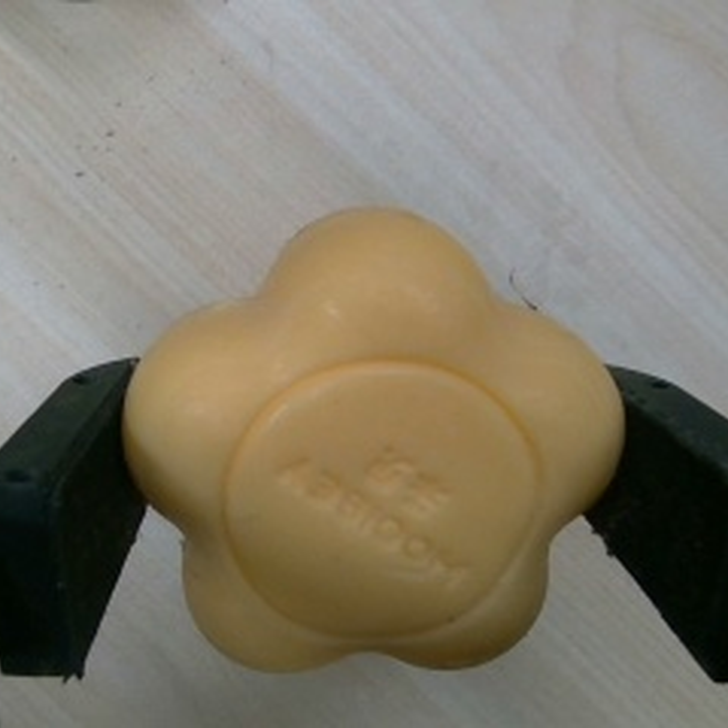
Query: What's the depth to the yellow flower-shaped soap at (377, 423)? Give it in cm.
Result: 7.0 cm
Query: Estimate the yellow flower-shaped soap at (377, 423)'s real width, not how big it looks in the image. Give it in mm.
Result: 53 mm
